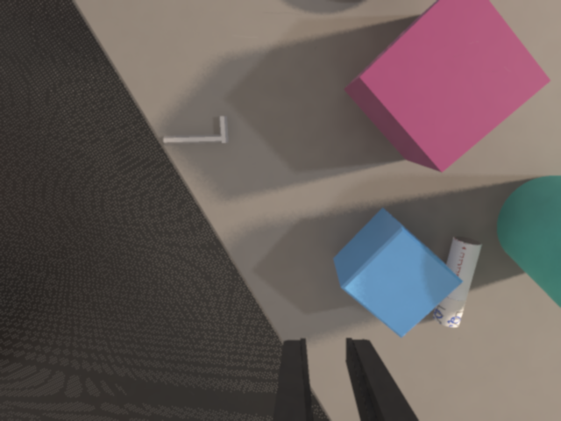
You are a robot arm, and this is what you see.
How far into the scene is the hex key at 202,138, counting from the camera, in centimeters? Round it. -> 20 centimeters
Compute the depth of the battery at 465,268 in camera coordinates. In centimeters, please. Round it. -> 20 centimeters
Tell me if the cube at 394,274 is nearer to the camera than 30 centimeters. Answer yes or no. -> yes
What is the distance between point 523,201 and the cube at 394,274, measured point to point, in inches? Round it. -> 3 inches
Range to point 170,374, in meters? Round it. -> 1.34 meters
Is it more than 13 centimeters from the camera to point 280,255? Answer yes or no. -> yes
